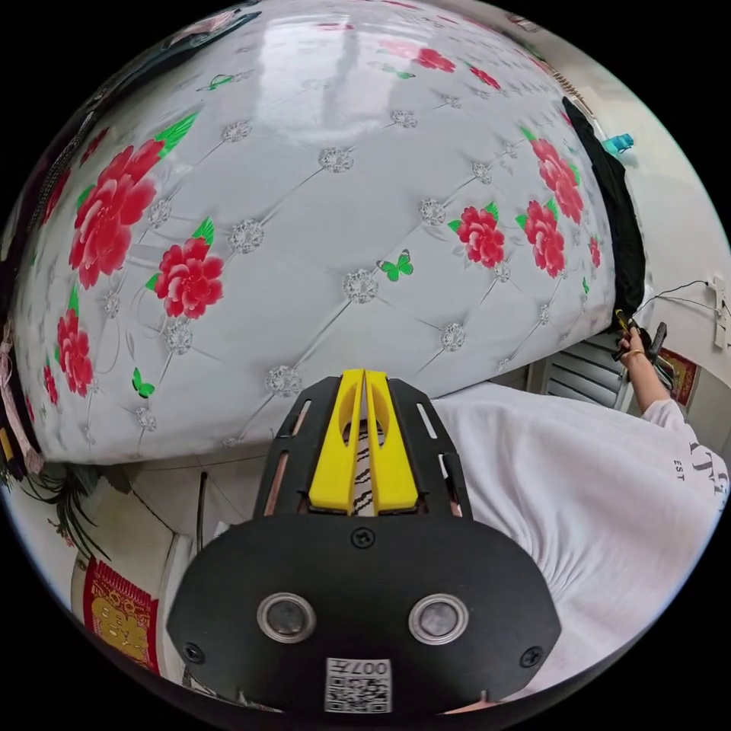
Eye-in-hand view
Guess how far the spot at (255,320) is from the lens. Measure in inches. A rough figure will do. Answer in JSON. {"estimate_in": 7}
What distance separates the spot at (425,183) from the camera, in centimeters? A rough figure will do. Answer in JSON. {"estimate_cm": 17}
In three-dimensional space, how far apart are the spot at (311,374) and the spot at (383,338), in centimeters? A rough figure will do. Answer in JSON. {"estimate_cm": 8}
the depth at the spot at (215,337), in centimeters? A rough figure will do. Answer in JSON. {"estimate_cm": 16}
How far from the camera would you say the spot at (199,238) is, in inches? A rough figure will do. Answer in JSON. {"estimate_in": 5}
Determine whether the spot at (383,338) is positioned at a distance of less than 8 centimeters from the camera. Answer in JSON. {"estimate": false}
